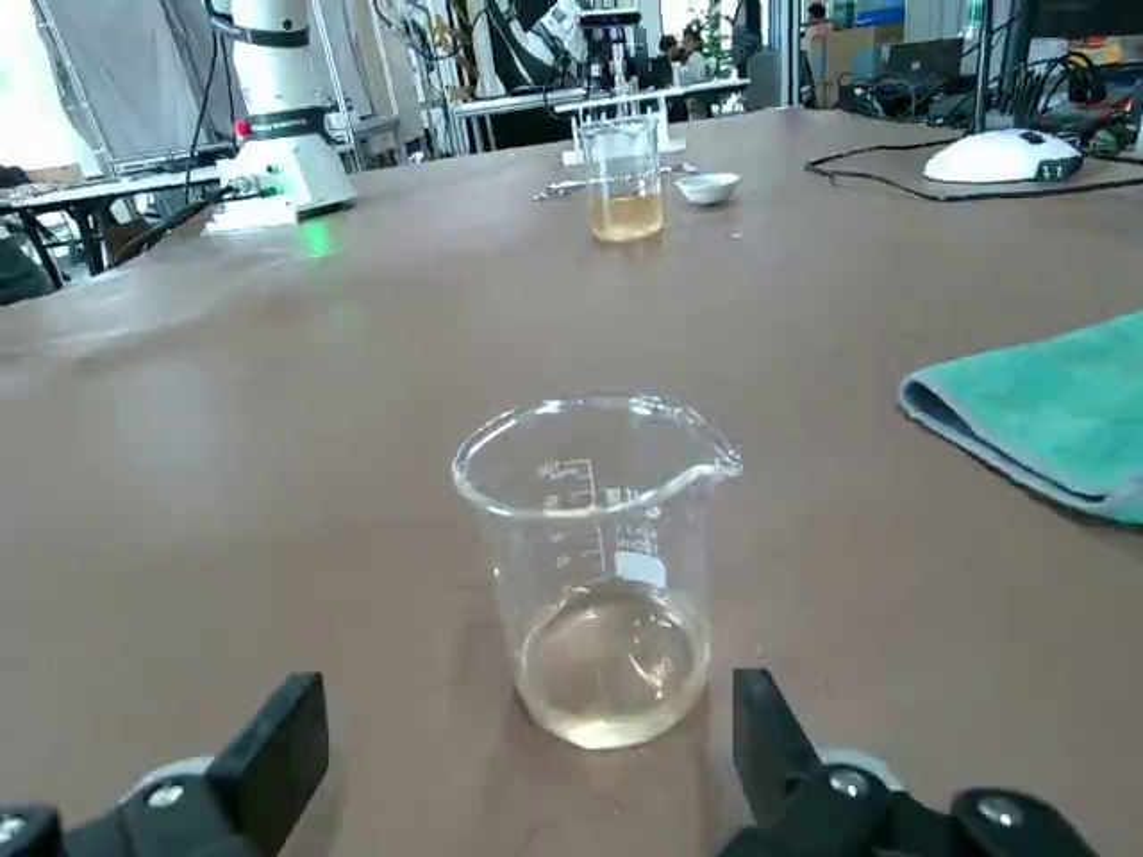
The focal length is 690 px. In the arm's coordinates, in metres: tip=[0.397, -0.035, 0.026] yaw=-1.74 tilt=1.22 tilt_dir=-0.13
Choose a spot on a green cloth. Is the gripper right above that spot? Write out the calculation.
Green cloth: pixel (1049, 411)
Going straight down, the gripper lands at: (535, 673)
Offset right in the picture ~ 0.188 m
Offset up in the picture ~ 0.121 m
Picture right, in the arm's axes = (cos(yaw), sin(yaw)) = (cos(-1.74), sin(-1.74)) = (-0.168, -0.986)
Picture up, in the arm's axes = (-sin(yaw), cos(yaw)) = (0.986, -0.168)
Move = offset right * picture right + offset up * picture up = 0.188 * (-0.168, -0.986) + 0.121 * (0.986, -0.168) = (0.088, -0.206) m
Target = tip + move = (0.397, -0.035) + (0.088, -0.206) = (0.485, -0.241) m
Length of the move = sqrt(0.088**2 + (-0.206)**2) = 0.224 m
Lined up (within 0.02 m)? 0.224 >= 0.02, so no
